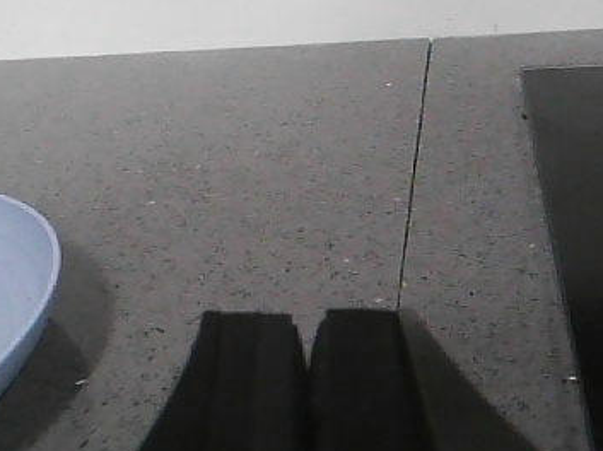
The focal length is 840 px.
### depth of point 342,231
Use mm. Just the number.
373

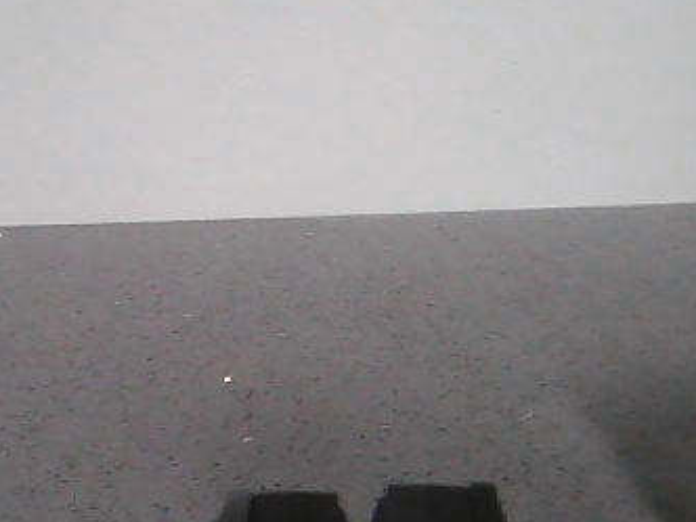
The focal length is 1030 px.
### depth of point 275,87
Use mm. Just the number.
620

